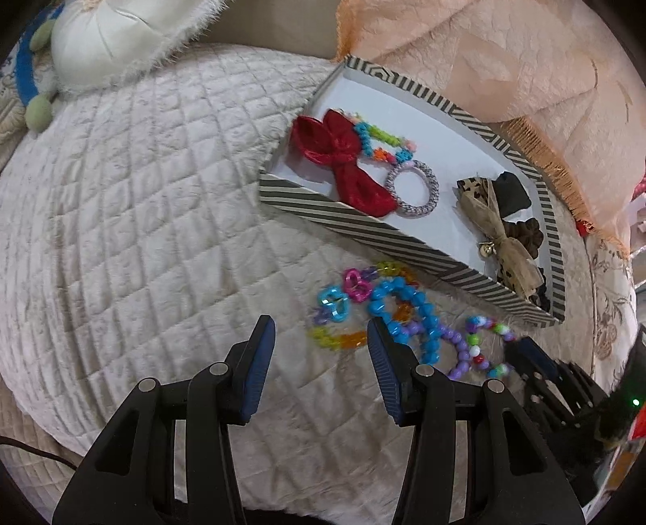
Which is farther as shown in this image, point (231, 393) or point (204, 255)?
point (204, 255)

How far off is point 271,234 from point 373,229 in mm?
69

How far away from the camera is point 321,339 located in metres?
0.15

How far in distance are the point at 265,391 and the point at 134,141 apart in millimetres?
250

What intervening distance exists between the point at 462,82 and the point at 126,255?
17.03 inches

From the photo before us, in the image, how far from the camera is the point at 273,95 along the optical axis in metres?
0.22

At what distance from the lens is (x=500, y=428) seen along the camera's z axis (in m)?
0.04

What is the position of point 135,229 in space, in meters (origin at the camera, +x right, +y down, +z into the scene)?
(-0.138, -0.027, 0.149)

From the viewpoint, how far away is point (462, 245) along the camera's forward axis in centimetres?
19.9

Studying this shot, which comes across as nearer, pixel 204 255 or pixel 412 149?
pixel 204 255

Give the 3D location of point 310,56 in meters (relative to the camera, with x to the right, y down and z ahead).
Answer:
(-0.015, -0.331, 0.294)

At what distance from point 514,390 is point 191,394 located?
26.8 cm

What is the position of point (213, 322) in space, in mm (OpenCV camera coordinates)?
(-65, 35, 141)

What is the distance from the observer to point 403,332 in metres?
0.15

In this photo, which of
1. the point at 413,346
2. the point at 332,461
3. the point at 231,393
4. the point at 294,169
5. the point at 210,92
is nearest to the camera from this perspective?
the point at 231,393

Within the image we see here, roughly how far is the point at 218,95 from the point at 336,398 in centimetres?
30.3

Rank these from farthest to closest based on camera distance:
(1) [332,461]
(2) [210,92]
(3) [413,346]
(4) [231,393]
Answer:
(2) [210,92] > (3) [413,346] > (1) [332,461] > (4) [231,393]

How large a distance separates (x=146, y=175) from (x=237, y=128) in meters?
0.09

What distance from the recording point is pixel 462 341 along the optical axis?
16.5 cm

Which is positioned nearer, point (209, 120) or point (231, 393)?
point (231, 393)

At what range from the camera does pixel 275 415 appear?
0.421 feet

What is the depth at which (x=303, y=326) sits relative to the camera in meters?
0.15

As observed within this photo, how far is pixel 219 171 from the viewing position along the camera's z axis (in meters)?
0.18
